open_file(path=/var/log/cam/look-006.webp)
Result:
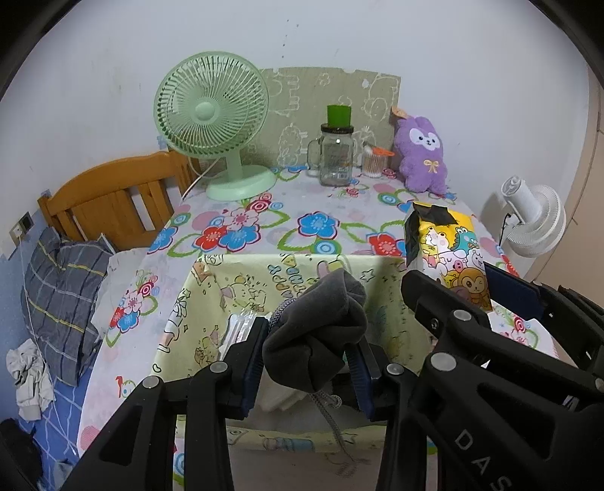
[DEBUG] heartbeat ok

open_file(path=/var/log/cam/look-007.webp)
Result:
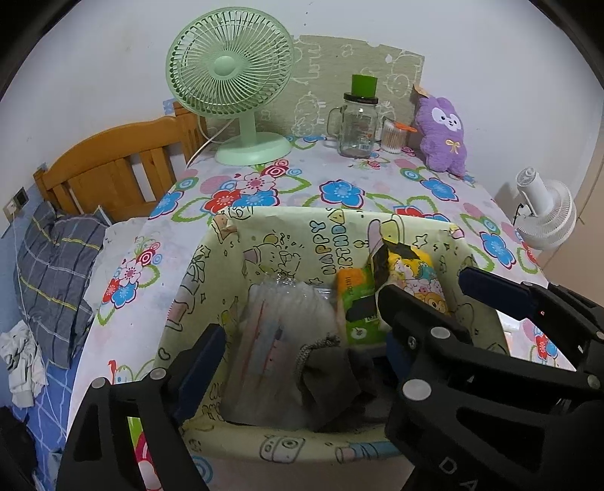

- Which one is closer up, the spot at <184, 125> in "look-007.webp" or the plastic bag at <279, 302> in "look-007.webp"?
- The plastic bag at <279, 302> in "look-007.webp" is the nearer one.
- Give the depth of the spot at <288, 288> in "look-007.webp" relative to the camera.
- It's roughly 0.197m from the lens.
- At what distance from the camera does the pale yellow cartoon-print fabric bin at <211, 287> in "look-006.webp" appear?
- Estimated at 0.215m.
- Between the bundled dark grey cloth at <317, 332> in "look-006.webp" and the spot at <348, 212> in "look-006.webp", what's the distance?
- Close to 0.374m.
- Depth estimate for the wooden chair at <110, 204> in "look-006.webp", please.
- Maybe 0.603m.
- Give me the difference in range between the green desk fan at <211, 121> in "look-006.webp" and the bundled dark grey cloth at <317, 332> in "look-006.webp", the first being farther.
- The gap is 0.228m.
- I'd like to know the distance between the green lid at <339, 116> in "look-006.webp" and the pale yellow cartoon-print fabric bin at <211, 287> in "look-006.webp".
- Around 0.413m.
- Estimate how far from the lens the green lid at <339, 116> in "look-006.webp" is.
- Its depth is about 0.407m.
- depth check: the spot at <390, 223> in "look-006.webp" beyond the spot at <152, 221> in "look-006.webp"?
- nope
